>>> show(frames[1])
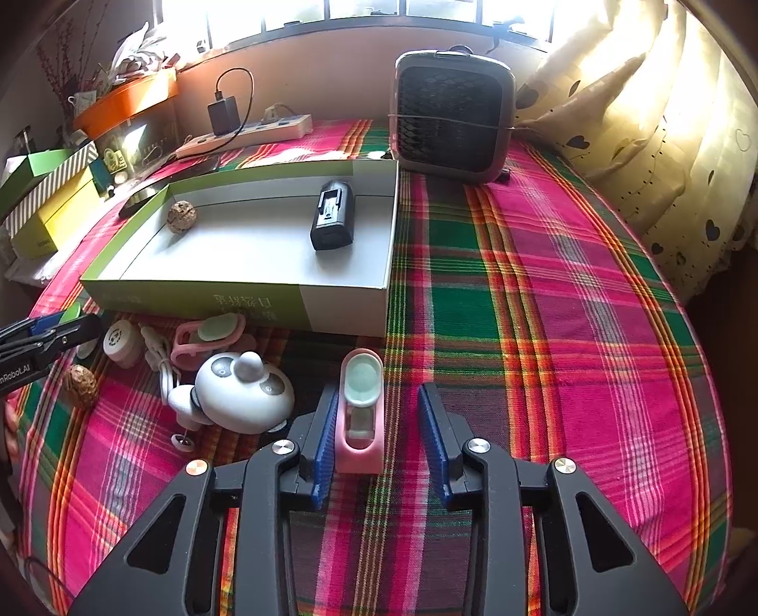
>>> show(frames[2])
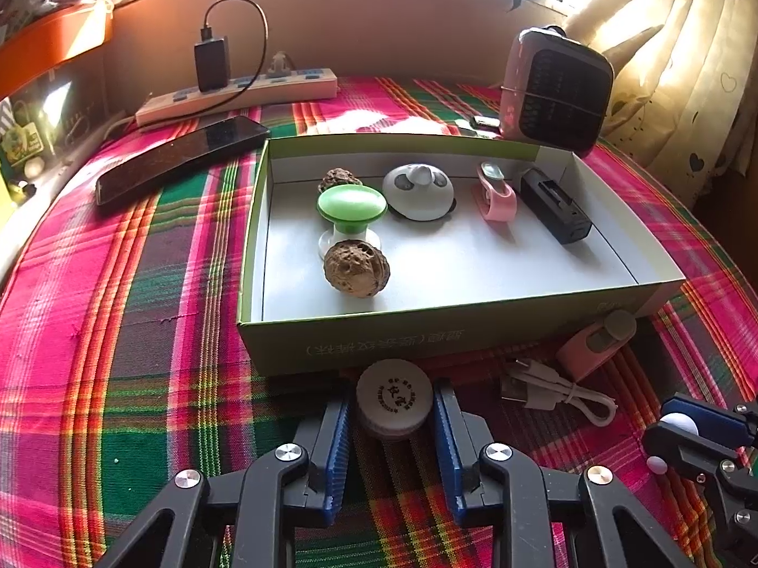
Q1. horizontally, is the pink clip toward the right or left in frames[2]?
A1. right

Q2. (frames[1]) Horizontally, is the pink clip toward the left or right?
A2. left

